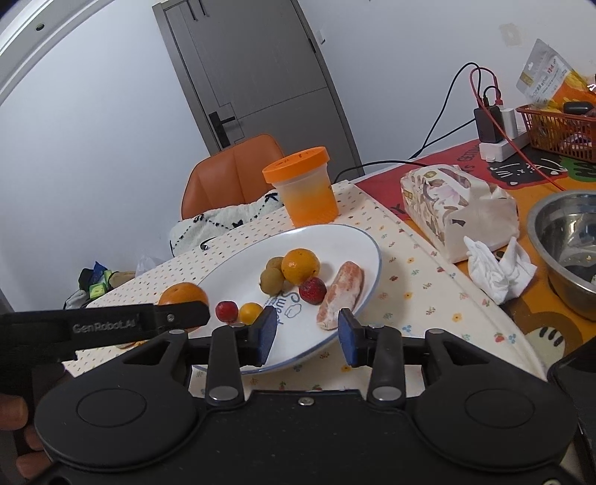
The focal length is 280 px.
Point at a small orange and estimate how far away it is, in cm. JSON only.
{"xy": [301, 265], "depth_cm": 26.9}
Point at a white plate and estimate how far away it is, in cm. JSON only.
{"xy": [336, 244], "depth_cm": 29.0}
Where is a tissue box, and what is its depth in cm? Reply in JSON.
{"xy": [450, 202], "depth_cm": 22.1}
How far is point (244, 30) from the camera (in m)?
1.31
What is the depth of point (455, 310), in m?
0.18
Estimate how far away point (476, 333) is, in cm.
15.6
